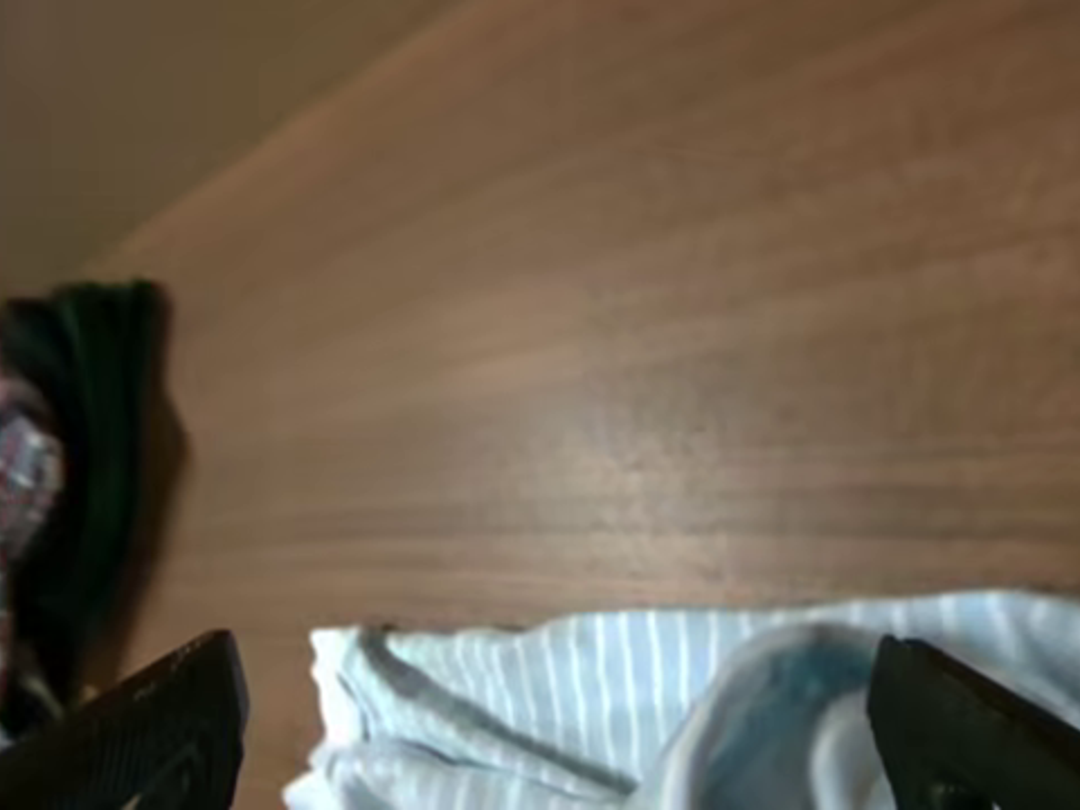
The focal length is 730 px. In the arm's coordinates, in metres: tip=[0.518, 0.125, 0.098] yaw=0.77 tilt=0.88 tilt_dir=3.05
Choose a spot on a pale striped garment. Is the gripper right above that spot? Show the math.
Pale striped garment: pixel (545, 718)
Spot straight below the gripper: (851, 614)
Gap right in the picture ≈ -0.099 m
Gap up in the picture ≈ -0.038 m
Picture right, in the arm's axes = (cos(yaw), sin(yaw)) = (cos(0.77), sin(0.77)) = (0.718, 0.696)
Picture up, in the arm's axes = (-sin(yaw), cos(yaw)) = (-0.696, 0.718)
Move = gap right × picture right + gap up × picture up = -0.099 × (0.718, 0.696) + (-0.038) × (-0.696, 0.718) = (-0.045, -0.096) m
Goal = tip + move = (0.518, 0.125) + (-0.045, -0.096) = (0.473, 0.029) m
Length of the move = √((-0.045)² + (-0.096)²) = 0.106 m
Lined up (within 0.02 m)? 0.106 ≥ 0.02, so no
